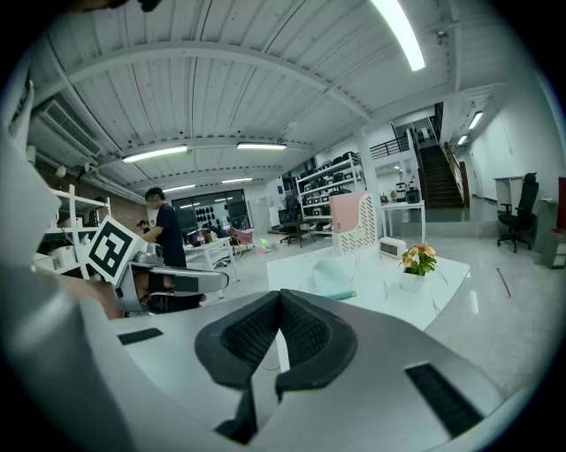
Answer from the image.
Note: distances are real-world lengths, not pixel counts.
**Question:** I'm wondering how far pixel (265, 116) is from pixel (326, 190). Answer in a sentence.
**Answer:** The vector from pixel (326, 190) to pixel (265, 116) has a length of 2.58 m.

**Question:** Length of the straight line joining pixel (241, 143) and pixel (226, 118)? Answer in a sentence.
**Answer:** The estimated distance from pixel (226, 118) to pixel (241, 143) is 0.58 m.

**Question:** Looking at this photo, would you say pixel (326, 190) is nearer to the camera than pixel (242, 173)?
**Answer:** yes

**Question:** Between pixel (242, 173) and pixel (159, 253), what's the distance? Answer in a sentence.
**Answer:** Pixel (159, 253) lies at a distance from pixel (242, 173) of about 4.84 m.

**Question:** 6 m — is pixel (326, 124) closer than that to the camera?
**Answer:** yes

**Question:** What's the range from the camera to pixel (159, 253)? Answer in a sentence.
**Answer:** The camera depth at pixel (159, 253) is 0.16 m.

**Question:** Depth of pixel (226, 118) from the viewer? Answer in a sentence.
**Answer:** Pixel (226, 118) has a depth from the camera of 1.94 m.

